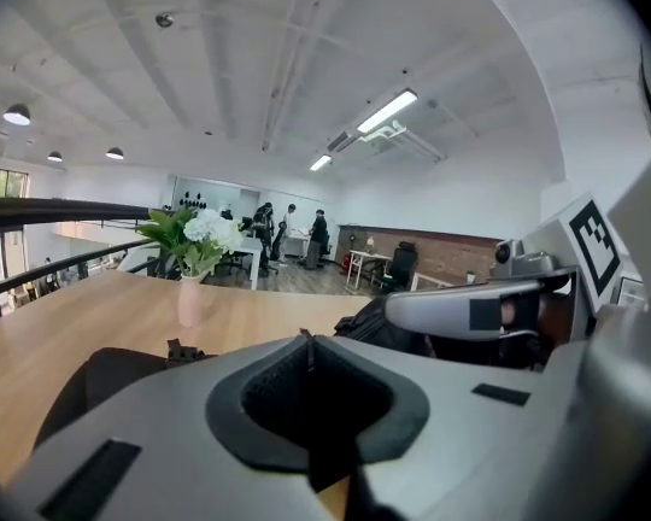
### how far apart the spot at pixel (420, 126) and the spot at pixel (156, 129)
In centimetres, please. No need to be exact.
About 667cm.

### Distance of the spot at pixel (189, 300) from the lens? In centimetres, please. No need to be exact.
I'd estimate 35cm.

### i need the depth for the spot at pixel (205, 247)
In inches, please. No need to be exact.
Roughly 13in from the viewpoint.

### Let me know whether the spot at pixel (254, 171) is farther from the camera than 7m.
No.

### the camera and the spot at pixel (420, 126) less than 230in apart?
Yes.

